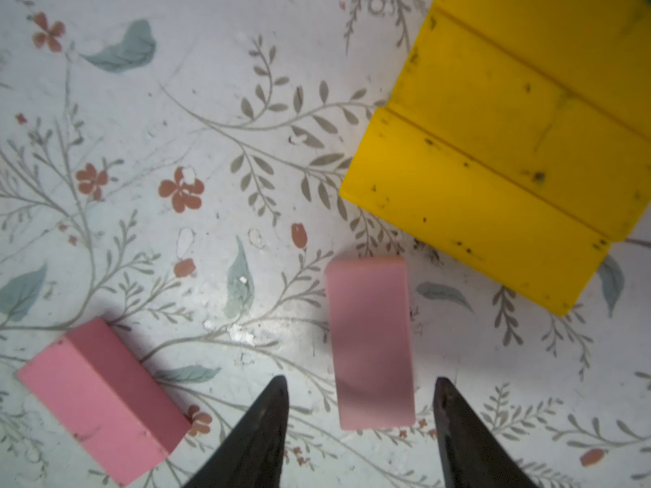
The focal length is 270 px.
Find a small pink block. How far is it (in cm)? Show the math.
Pixel: (86, 377)
Edge pixels: (55, 342), (158, 463)
Apparent size = sqrt((158 - 55)**2 + (463 - 342)**2) = 159 px
Real size ~ 5.9 cm
Distance from the camera = focal length * real size / apparent size = 270 * 5.9 / 159 = 10.0 cm
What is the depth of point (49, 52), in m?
0.100
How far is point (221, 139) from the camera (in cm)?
10.4
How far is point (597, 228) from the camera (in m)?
0.091
